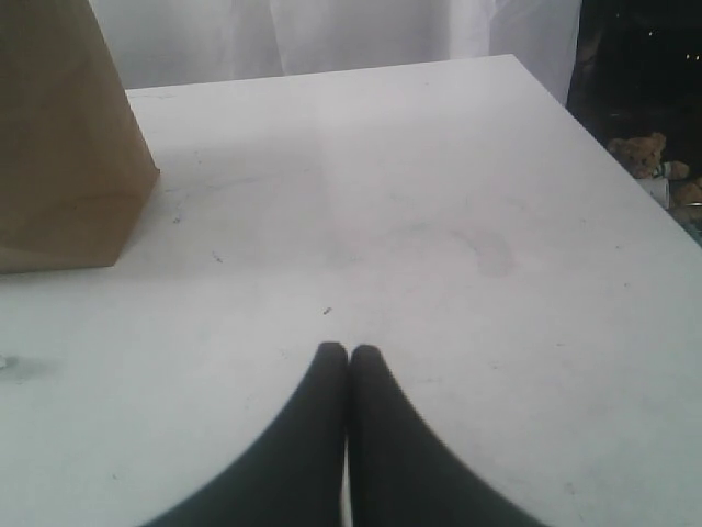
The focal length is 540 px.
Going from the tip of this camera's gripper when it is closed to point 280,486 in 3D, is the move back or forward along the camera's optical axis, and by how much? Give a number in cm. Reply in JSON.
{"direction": "back", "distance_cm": 5.4}

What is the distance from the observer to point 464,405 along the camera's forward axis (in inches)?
11.15

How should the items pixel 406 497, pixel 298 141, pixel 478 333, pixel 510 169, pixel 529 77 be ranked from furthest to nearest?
1. pixel 529 77
2. pixel 298 141
3. pixel 510 169
4. pixel 478 333
5. pixel 406 497

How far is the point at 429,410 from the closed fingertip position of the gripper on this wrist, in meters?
0.18

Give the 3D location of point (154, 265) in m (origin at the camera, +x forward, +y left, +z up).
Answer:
(0.411, 0.148, -0.017)

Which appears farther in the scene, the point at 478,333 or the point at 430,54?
the point at 430,54

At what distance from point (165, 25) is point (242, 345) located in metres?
0.57

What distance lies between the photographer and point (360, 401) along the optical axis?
3.67 inches

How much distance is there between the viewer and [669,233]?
38.2 centimetres

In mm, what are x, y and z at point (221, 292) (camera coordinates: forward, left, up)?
(377, 89, -34)

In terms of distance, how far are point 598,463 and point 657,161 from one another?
1.41 meters

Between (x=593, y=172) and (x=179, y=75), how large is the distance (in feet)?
1.90

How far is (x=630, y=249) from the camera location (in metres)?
0.37

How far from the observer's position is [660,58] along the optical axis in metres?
1.83

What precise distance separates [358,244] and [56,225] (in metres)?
0.21

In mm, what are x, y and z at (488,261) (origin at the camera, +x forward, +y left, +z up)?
(376, -97, -13)

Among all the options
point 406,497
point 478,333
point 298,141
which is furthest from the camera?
point 298,141

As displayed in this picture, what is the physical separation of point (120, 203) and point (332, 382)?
1.274ft

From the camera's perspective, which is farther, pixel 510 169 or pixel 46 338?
pixel 510 169

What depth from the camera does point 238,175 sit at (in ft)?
1.69

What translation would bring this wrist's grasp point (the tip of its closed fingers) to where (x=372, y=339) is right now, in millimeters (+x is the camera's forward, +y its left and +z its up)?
(207, -15, -26)

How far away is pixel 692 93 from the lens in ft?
5.70

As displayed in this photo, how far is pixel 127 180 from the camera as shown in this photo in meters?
0.45

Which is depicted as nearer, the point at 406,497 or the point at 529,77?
the point at 406,497

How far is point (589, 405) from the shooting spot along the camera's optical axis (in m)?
0.28

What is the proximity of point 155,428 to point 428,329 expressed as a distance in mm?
163

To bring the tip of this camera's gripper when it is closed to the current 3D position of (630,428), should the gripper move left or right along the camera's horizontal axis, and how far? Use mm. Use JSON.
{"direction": "right", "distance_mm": 136}
